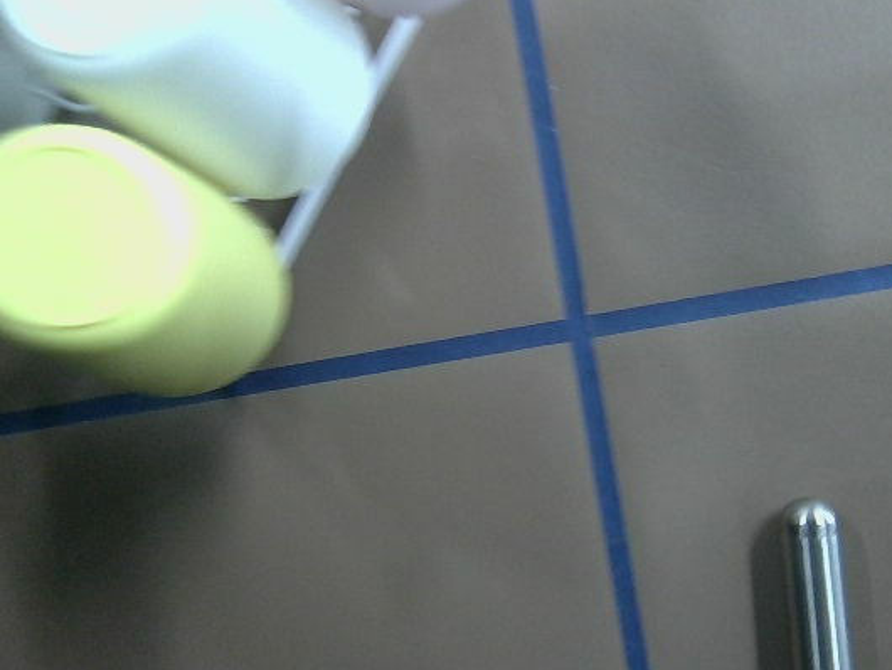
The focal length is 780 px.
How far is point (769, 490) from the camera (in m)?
0.329
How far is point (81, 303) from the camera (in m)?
0.192
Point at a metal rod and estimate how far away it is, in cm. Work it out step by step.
Position in the image: (813, 541)
Endpoints: (798, 641), (847, 637)
Apparent size = √((847 - 798)² + (641 - 637)²) = 49 px
Real size ≈ 1.9 cm
Distance from the camera = focal length · real size / apparent size = 780 · 1.9 / 49 = 30.2 cm
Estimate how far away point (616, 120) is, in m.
0.327
